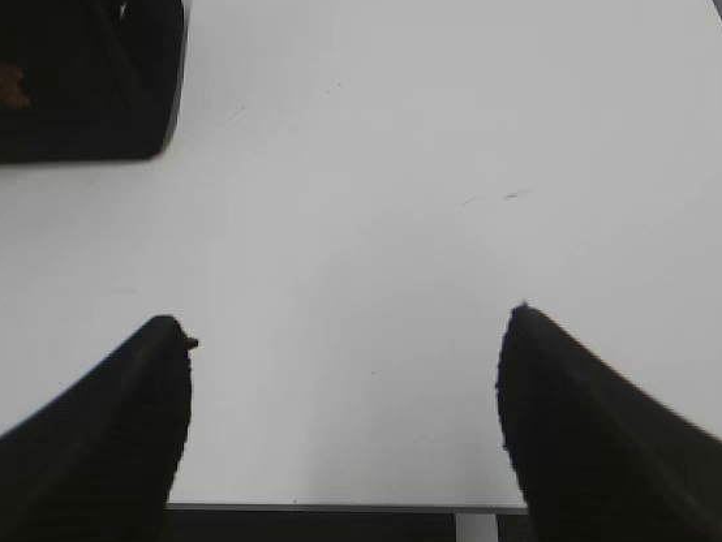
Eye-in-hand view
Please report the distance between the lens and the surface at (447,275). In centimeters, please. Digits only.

37.2

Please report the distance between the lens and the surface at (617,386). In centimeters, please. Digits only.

9.3

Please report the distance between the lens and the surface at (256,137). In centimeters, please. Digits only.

42.5

